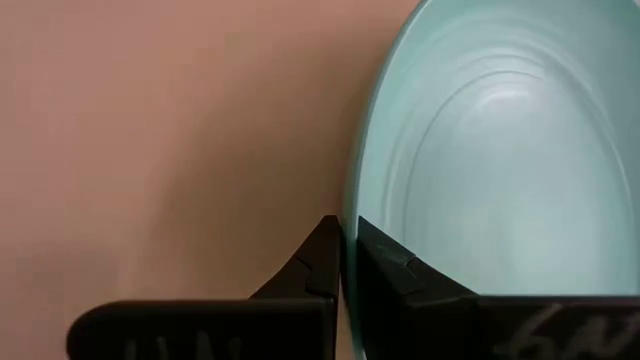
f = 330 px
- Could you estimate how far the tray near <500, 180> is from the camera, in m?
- 0.144m from the camera.
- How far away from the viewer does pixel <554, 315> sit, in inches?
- Pixel <554, 315> sits about 1.4in away.
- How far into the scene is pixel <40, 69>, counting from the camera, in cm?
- The camera is 10.2cm from pixel <40, 69>.
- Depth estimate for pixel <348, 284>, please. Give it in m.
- 0.093m.
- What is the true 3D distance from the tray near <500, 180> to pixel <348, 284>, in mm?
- About 94mm apart.
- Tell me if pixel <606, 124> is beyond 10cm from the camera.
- Yes.
